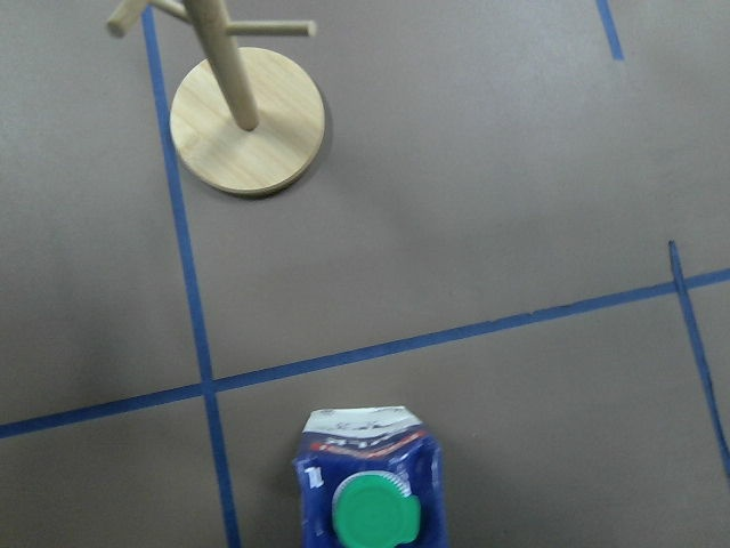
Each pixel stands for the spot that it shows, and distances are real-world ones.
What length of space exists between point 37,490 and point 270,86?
0.364 metres

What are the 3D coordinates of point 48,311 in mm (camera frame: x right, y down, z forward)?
(-249, 27, 416)

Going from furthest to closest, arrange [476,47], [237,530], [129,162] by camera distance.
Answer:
[476,47] → [129,162] → [237,530]

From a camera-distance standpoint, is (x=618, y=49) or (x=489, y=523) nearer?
(x=489, y=523)

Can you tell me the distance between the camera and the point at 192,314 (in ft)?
1.387

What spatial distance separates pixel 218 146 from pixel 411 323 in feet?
0.698

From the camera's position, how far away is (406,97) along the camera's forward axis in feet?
1.500

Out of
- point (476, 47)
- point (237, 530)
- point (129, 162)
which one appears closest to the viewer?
point (237, 530)

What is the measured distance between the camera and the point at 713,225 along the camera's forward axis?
459 mm

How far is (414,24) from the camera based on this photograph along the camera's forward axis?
46.7 centimetres

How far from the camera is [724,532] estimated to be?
0.426m

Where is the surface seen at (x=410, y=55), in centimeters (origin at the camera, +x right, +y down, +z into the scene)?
(3.9, -19.3, 46.3)

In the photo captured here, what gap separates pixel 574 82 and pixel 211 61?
31.6 centimetres

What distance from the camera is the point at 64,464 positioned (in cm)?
40.2

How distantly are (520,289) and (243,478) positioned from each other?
10.56 inches

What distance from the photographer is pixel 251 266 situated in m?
0.431

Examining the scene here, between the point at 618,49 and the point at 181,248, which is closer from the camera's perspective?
the point at 181,248

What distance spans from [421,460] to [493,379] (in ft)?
0.675

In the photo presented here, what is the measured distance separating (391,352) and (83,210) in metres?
0.274

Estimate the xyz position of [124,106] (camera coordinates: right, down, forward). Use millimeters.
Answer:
(-200, -142, 441)

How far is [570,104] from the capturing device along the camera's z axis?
0.465 meters

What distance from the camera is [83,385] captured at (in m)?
0.411

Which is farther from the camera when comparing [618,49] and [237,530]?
[618,49]
